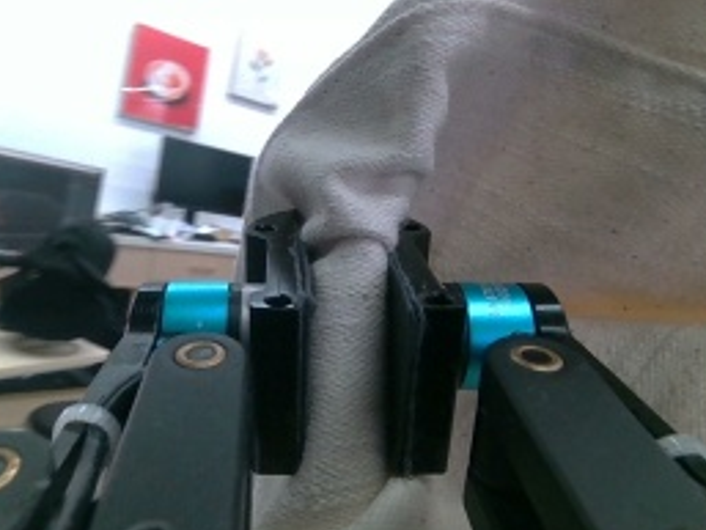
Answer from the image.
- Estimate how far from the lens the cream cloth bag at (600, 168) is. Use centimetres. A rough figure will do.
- 15 centimetres
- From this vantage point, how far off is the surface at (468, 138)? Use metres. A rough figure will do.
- 0.17 metres
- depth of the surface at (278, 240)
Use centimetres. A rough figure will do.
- 11 centimetres
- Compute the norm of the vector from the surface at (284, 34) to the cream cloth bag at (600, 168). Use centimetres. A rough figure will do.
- 378 centimetres
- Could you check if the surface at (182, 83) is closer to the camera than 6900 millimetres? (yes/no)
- Yes
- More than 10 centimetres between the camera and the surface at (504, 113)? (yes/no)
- Yes
